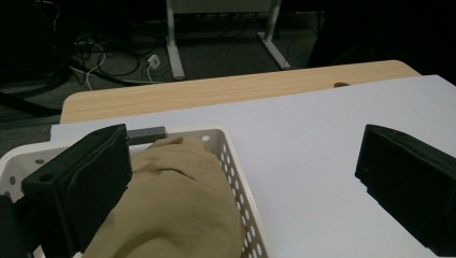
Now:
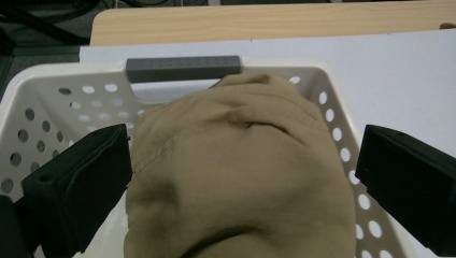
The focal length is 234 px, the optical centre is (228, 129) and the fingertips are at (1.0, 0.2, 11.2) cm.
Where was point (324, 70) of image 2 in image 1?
[222, 130]
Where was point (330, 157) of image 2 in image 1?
[218, 186]
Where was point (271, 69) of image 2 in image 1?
[187, 133]
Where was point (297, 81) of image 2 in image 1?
[207, 138]
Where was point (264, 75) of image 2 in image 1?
[179, 138]
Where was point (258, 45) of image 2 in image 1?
[194, 112]
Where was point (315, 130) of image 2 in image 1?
[209, 170]
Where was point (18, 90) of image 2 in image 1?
[6, 164]
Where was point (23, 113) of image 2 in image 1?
[8, 180]
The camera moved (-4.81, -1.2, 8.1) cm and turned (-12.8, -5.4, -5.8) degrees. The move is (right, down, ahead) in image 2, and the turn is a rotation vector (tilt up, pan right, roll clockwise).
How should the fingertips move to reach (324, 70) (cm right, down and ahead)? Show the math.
In image 1: (222, 130)
Lens distortion: small
With the camera's turn undone = (222, 130) rotated by (12.8, 5.4, 5.8) degrees = (247, 77)
Disparity in x = 247 - 324 = -77 px
Pixels from centre = 247 - 228 = 19 px
Depth = (focal length * move right - pixels from centre * move ahead) / disparity = (234 * (-4.81) - 19 * 8.1) / (-77) = (-1125.54 - 153.9) / (-77) = -1279.44 / (-77) = 16.6 cm
Right of the camera = (x - centre x) * depth / focal length = (324 - 228) * 16.6 / 234 = 6.8 cm
Down from the camera = (y - centre y) * depth / focal length = (70 - 129) * 16.6 / 234 = -4.2 cm
Offset = (right, down, depth) - fingertips = (6.8, -4.2, 16.6) - (1.0, 0.2, 11.2) = (5.8, -4.4, 5.4) cm
Would closing now pinch that exact spot? no
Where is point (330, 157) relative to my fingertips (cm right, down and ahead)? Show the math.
In image 1: (218, 186)
Lens distortion: small
With the camera's turn undone = (218, 186) rotated by (12.8, 5.4, 5.8) degrees = (237, 133)
Disparity in x = 237 - 330 = -93 px
Pixels from centre = 237 - 228 = 9 px
Depth = (focal length * move right - pixels from centre * move ahead) / disparity = (234 * (-4.81) - 9 * 8.1) / (-93) = (-1125.54 - 72.9) / (-93) = -1198.44 / (-93) = 12.9 cm
Right of the camera = (x - centre x) * depth / focal length = (330 - 228) * 12.9 / 234 = 5.6 cm
Down from the camera = (y - centre y) * depth / focal length = (157 - 129) * 12.9 / 234 = 1.5 cm
Offset = (right, down, depth) - fingertips = (5.6, 1.5, 12.9) - (1.0, 0.2, 11.2) = (4.6, 1.3, 1.7) cm
Would closing now pinch that exact spot? no
